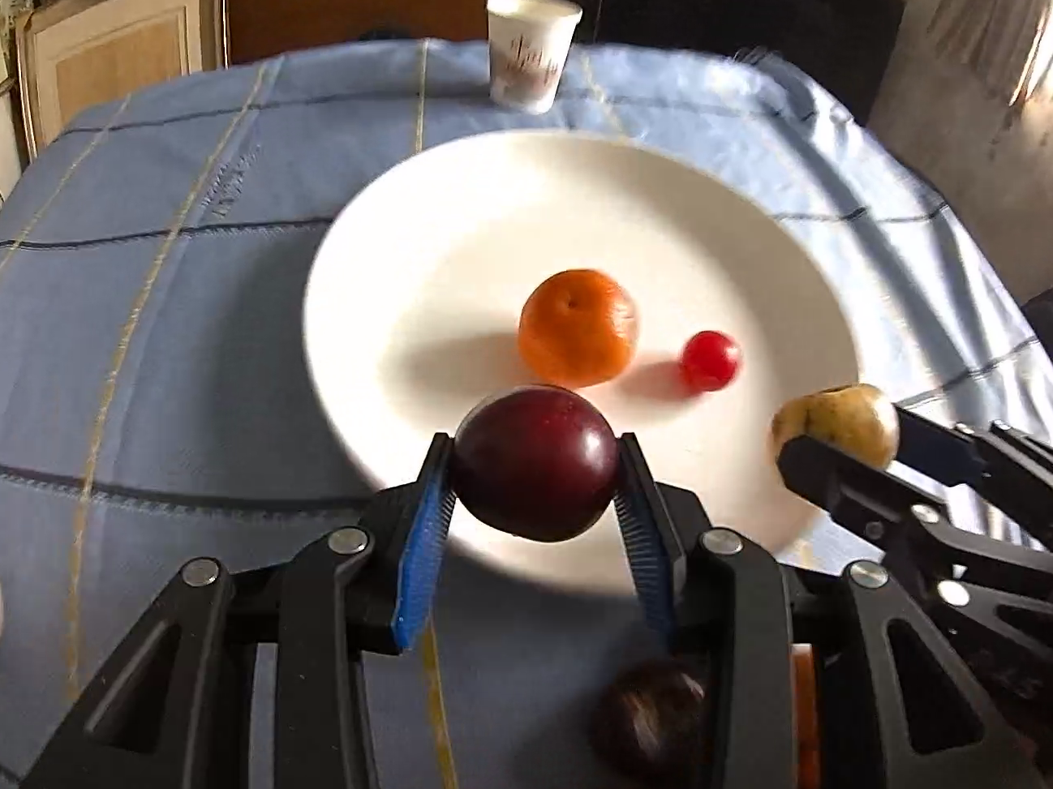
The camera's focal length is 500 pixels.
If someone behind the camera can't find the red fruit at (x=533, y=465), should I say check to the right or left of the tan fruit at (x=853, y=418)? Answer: Left.
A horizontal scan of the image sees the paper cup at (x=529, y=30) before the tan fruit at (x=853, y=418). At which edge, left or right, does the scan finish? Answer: Right.
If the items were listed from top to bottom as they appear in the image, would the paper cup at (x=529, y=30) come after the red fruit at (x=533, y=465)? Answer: No.
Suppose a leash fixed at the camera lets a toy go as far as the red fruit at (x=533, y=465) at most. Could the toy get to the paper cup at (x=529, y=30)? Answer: No.
